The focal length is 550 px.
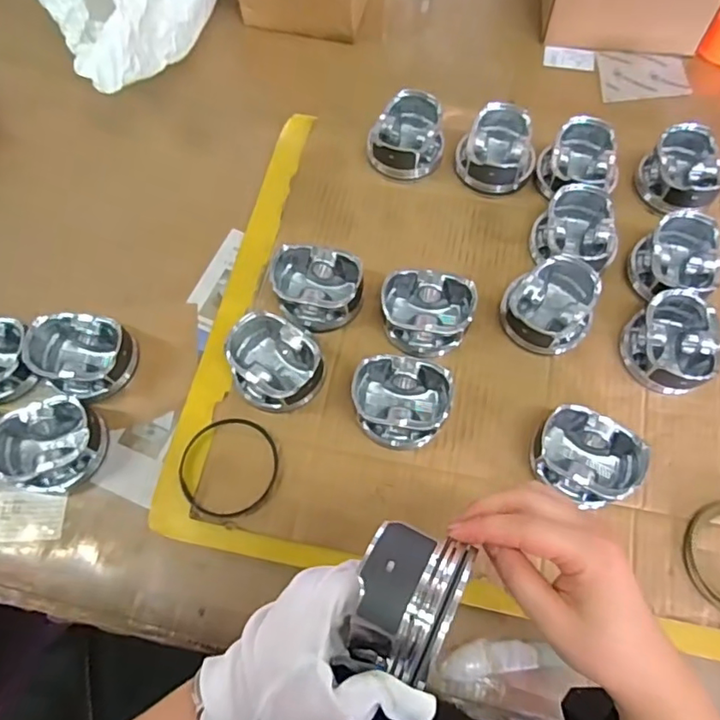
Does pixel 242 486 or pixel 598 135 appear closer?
pixel 242 486

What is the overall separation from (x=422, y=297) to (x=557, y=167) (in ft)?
0.671

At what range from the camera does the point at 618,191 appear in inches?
23.81

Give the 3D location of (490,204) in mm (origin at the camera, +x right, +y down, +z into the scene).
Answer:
(142, -168, 594)

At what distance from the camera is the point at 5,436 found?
0.495 meters

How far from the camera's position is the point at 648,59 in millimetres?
672

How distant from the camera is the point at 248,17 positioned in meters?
0.703

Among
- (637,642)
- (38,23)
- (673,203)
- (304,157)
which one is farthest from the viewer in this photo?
(38,23)

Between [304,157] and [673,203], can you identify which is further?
[304,157]

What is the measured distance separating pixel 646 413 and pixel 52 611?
21.64 inches

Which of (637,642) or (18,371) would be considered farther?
(18,371)

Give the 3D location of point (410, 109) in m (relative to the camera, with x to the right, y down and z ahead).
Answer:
(0.057, -0.282, 0.624)

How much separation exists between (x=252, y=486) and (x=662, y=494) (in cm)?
36.1

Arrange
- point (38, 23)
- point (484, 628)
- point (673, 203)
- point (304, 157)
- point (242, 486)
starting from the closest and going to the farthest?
1. point (484, 628)
2. point (242, 486)
3. point (673, 203)
4. point (304, 157)
5. point (38, 23)

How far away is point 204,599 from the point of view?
0.462 metres

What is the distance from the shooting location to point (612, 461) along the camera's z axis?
477mm

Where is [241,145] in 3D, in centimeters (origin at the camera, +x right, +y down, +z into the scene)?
(-13.8, -25.1, 65.3)

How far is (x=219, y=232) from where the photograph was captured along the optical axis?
62.9cm

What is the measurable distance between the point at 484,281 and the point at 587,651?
1.218 feet

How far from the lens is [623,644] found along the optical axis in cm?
25.9

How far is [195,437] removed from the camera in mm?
510

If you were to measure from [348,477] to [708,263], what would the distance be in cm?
39.1

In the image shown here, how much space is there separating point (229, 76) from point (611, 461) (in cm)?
60.8
